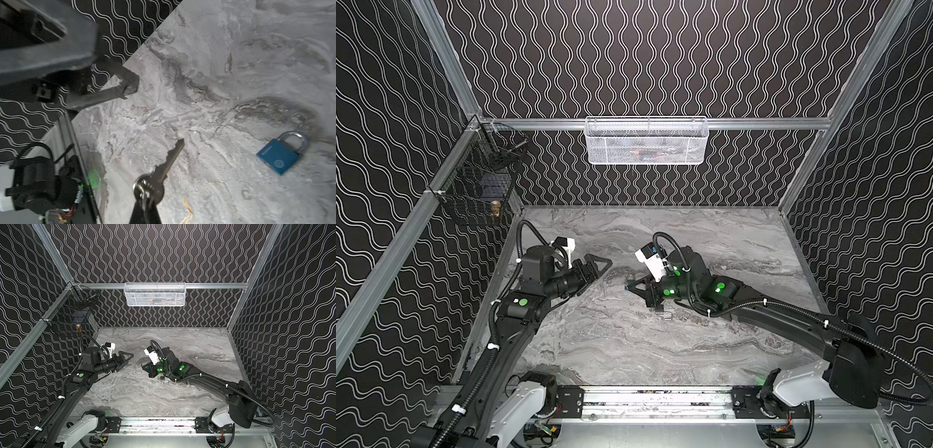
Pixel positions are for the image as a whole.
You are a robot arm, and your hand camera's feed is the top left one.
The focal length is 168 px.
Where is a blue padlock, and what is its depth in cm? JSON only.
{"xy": [279, 154], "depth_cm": 23.7}
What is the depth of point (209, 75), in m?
0.37
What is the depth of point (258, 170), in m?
0.25
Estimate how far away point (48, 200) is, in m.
0.31
